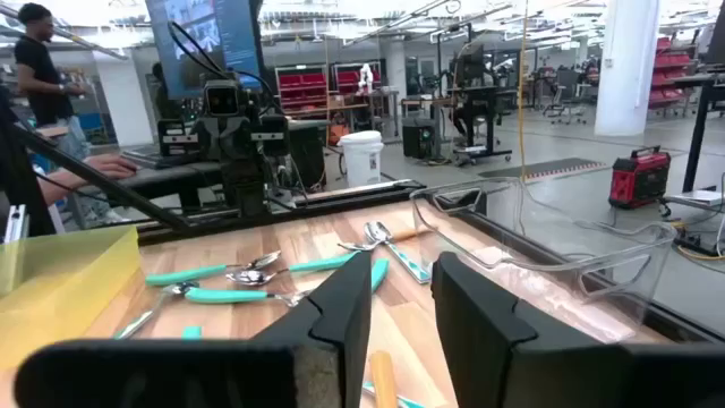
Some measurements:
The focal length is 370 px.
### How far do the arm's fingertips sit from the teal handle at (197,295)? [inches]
16.1 in

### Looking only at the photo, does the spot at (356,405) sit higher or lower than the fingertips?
lower

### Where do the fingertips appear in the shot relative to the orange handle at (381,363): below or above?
above

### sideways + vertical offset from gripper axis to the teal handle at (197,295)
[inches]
left 8.5 in; down 7.9 in

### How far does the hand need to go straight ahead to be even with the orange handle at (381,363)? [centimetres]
14.8 cm

